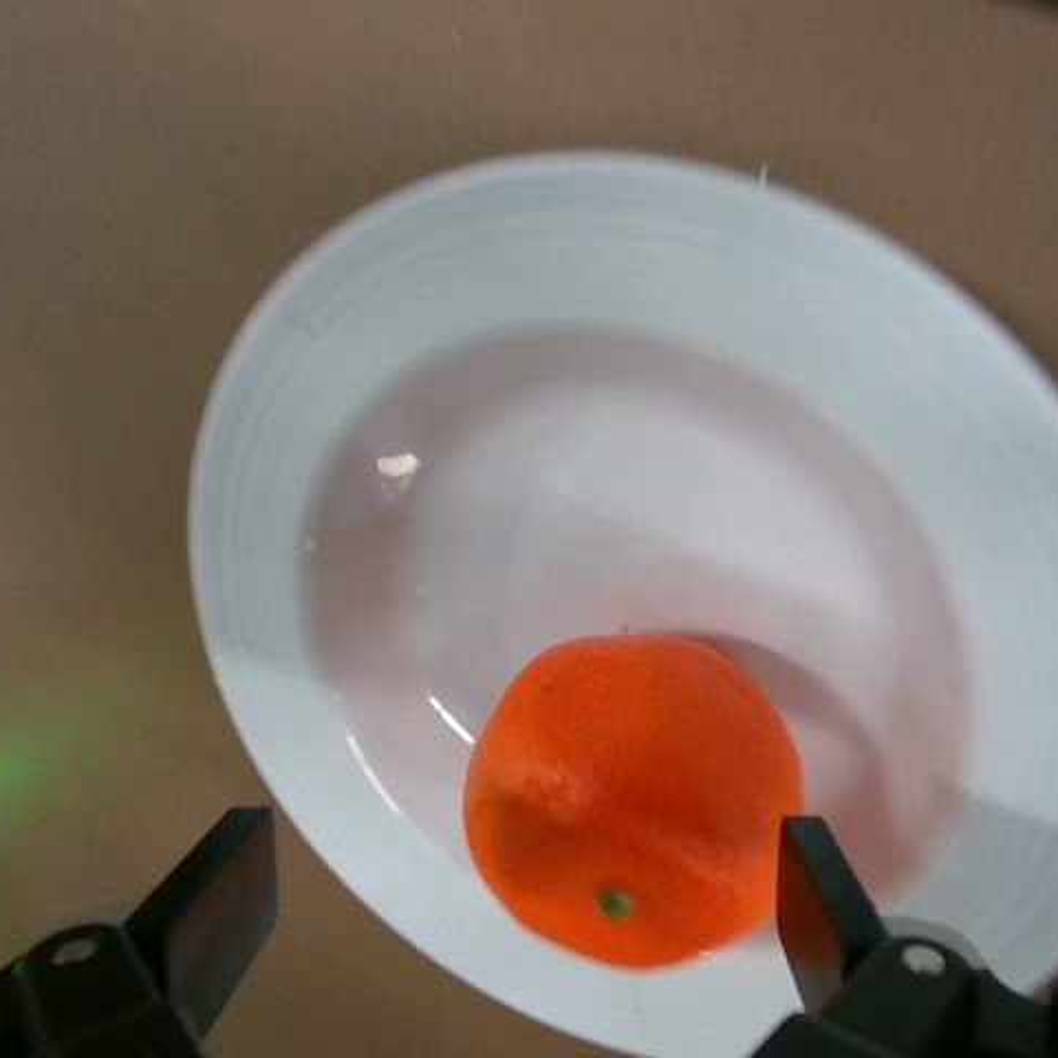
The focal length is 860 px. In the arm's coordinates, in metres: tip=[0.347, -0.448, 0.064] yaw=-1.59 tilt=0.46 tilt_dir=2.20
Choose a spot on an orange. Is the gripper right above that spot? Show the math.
Orange: pixel (631, 801)
Going straight down, the gripper lands at: (528, 861)
Gap right in the picture ~ 0.020 m
Gap up in the picture ~ 0.017 m
Picture right, in the arm's axes = (cos(yaw), sin(yaw)) = (cos(-1.59), sin(-1.59)) = (-0.019, -1.000)
Picture up, in the arm's axes = (-sin(yaw), cos(yaw)) = (1.000, -0.019)
Move = gap right * picture right + gap up * picture up = 0.020 * (-0.019, -1.000) + 0.017 * (1.000, -0.019) = (0.017, -0.020) m
Target = tip + move = (0.347, -0.448) + (0.017, -0.020) = (0.364, -0.468) m
Length of the move = sqrt(0.017**2 + (-0.020)**2) = 0.026 m
Lined up (within 0.02 m)? 0.026 >= 0.02, so no
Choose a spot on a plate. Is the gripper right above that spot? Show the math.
Plate: pixel (397, 289)
Going straight down, the gripper lands at: (528, 861)
Gap right in the picture ~ -0.044 m
Gap up in the picture ~ 0.103 m
Picture right, in the arm's axes = (cos(yaw), sin(yaw)) = (cos(-1.59), sin(-1.59)) = (-0.019, -1.000)
Picture up, in the arm's axes = (-sin(yaw), cos(yaw)) = (1.000, -0.019)
Move = gap right * picture right + gap up * picture up = -0.044 * (-0.019, -1.000) + 0.103 * (1.000, -0.019) = (0.104, 0.042) m
Target = tip + move = (0.347, -0.448) + (0.104, 0.042) = (0.451, -0.406) m
Length of the move = sqrt(0.104**2 + 0.042**2) = 0.112 m
Lined up (within 0.02 m)? 0.112 >= 0.02, so no
